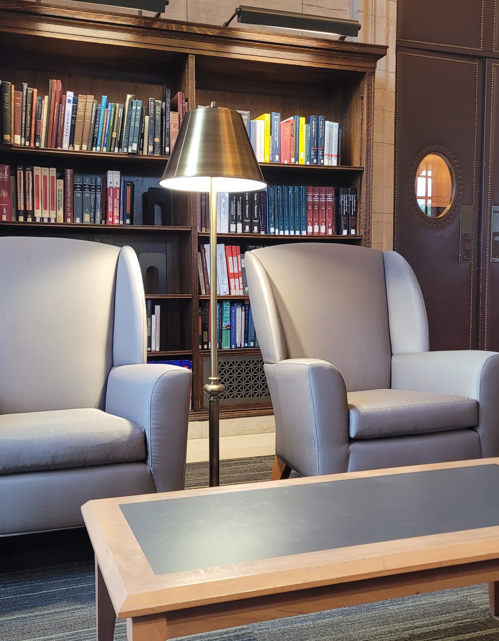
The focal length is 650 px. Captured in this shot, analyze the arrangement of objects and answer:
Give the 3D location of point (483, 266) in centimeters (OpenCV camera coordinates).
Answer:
(168, -38, 472)

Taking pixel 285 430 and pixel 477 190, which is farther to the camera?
pixel 477 190

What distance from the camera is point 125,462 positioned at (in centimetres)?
183

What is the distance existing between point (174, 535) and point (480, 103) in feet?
14.4

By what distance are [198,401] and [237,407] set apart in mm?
231

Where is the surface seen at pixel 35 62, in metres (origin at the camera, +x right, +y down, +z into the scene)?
(-1.14, -1.38, 3.52)

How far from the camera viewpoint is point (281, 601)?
93 centimetres

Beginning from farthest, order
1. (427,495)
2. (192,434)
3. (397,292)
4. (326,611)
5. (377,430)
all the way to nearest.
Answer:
(192,434) → (397,292) → (377,430) → (326,611) → (427,495)

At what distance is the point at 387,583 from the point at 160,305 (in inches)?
115

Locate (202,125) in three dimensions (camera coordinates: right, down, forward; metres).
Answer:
(-0.15, -0.61, 2.07)

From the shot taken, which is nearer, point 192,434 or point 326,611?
point 326,611

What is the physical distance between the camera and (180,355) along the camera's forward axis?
3.60m

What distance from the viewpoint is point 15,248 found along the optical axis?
234 cm

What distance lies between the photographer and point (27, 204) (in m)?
3.33

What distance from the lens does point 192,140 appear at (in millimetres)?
2069

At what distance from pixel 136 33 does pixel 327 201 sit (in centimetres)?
138

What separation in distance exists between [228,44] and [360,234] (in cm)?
127

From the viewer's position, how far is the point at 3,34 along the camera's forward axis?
318cm

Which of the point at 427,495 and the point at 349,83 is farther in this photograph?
the point at 349,83

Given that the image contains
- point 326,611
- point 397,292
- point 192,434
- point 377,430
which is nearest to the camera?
point 326,611

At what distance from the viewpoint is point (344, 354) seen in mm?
2616

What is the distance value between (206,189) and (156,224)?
53.7 inches

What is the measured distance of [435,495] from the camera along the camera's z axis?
1.34m
